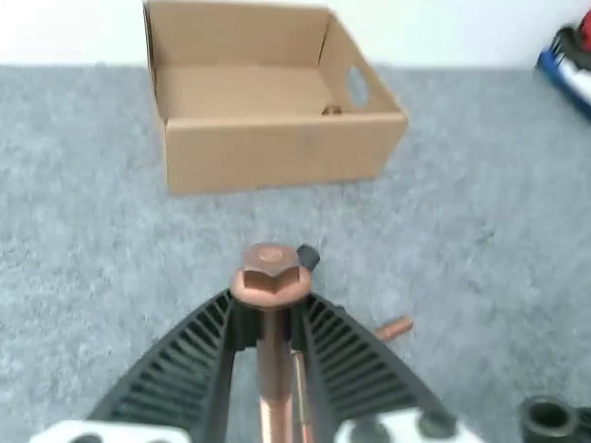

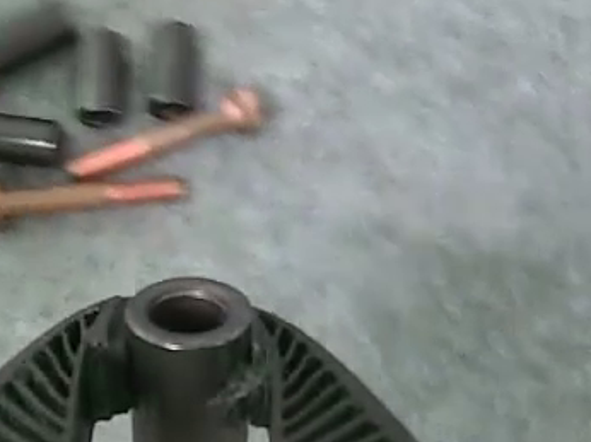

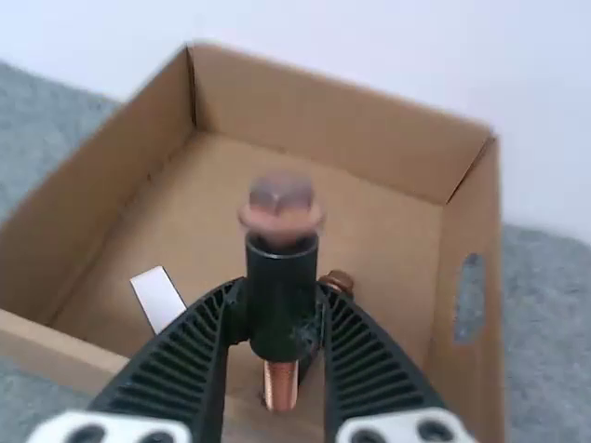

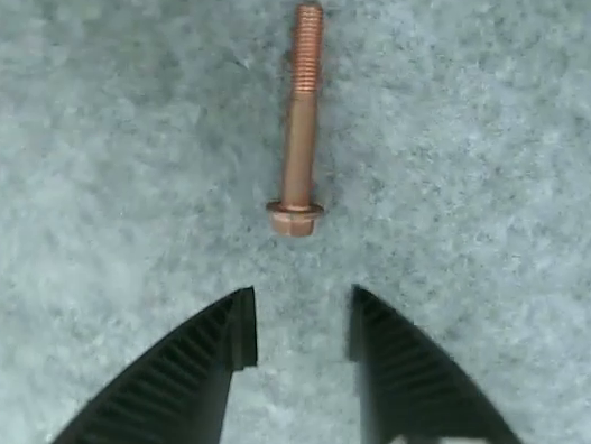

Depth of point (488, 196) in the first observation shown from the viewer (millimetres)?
411
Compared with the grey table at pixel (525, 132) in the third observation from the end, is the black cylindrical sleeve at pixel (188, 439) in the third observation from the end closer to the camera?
Yes
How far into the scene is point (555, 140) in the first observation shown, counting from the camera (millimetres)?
499
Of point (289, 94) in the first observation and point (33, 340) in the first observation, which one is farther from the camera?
point (289, 94) in the first observation
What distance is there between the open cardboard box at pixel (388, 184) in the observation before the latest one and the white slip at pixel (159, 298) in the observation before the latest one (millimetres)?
166
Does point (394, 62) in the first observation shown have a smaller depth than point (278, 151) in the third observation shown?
No
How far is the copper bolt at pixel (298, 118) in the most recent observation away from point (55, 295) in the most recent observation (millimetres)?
120
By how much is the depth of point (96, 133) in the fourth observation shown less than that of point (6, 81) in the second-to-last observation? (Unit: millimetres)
138
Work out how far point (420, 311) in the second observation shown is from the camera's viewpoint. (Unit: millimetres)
280
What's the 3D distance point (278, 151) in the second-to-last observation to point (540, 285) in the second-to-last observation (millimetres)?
196
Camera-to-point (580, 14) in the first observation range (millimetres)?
574
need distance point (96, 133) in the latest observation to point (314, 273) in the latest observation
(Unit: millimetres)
95
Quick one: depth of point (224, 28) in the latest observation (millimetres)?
167
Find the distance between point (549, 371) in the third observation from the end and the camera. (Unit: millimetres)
278
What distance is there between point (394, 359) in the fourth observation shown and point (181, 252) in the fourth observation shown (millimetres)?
111
